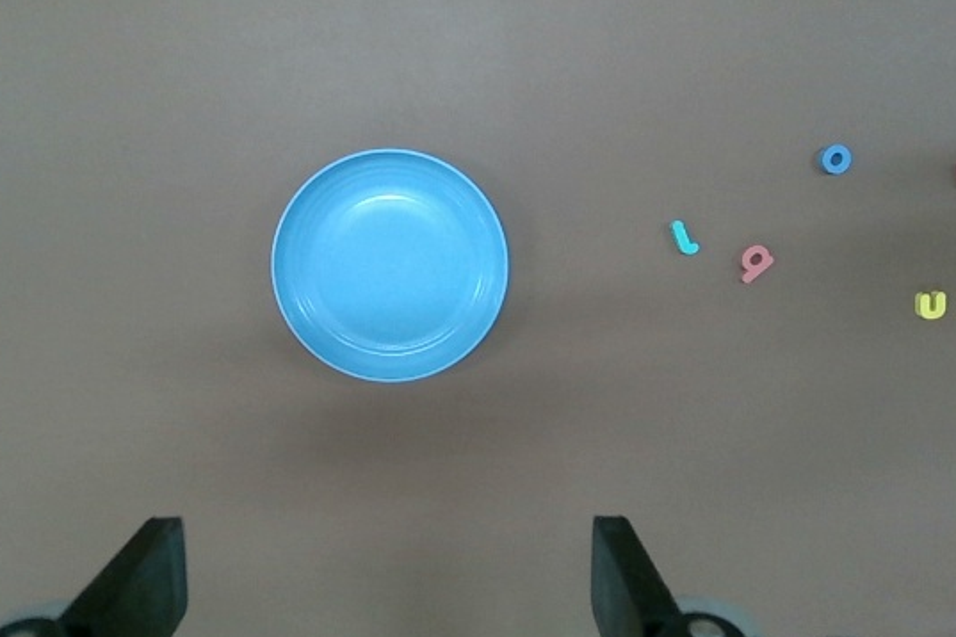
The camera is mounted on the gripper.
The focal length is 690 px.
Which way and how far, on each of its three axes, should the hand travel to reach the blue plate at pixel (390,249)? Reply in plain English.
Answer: 1.1 inches left, 1.7 inches up and 17.0 inches forward in the hand's frame.
